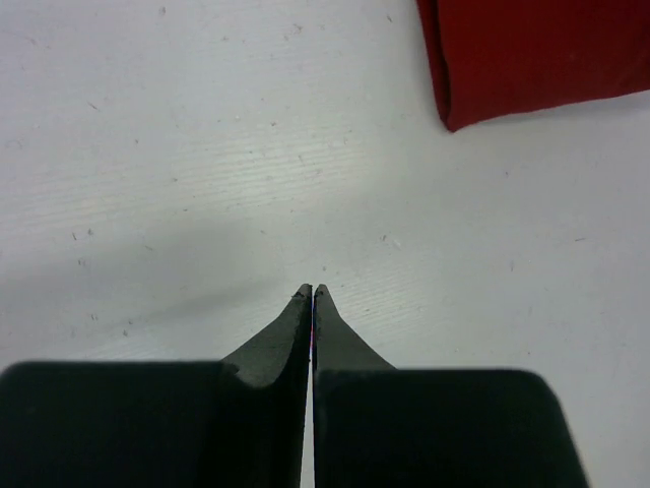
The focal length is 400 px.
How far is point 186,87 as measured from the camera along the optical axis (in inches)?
8.47

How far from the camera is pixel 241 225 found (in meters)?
0.228

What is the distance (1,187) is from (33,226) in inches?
0.91

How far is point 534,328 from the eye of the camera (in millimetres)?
290

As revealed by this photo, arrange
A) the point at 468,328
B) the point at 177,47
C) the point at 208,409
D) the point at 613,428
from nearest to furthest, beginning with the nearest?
the point at 208,409, the point at 177,47, the point at 468,328, the point at 613,428

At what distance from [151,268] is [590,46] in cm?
30.6

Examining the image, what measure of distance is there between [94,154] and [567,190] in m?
0.309

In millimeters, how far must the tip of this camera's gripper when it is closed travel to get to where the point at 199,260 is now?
102

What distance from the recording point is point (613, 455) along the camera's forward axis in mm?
321

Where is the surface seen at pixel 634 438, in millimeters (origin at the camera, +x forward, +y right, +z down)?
(326, 251, 159)

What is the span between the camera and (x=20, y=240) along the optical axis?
199 millimetres

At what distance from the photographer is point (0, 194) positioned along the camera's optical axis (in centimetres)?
19.6

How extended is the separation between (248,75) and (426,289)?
17.1 centimetres

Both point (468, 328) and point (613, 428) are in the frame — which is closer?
point (468, 328)

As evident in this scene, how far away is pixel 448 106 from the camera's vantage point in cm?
25.3

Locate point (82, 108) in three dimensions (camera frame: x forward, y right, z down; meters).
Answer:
(0.203, -0.129, -0.072)

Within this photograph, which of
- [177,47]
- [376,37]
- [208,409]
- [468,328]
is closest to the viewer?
[208,409]

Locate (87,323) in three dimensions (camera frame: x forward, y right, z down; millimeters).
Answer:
(210, -131, 41)

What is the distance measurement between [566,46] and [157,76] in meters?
0.250

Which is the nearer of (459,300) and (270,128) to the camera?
(270,128)

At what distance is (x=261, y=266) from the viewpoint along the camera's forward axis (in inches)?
9.17

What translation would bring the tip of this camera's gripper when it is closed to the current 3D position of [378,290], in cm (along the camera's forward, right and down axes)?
(10.6, 3.8, 0.3)

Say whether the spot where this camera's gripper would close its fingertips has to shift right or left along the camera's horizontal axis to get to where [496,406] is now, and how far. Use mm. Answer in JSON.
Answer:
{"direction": "right", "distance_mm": 22}

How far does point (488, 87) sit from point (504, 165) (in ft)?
0.179

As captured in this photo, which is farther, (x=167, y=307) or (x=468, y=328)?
(x=468, y=328)

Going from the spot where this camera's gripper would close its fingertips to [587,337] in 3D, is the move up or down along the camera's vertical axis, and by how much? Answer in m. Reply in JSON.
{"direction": "down", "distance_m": 0.045}

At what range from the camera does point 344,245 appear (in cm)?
24.6
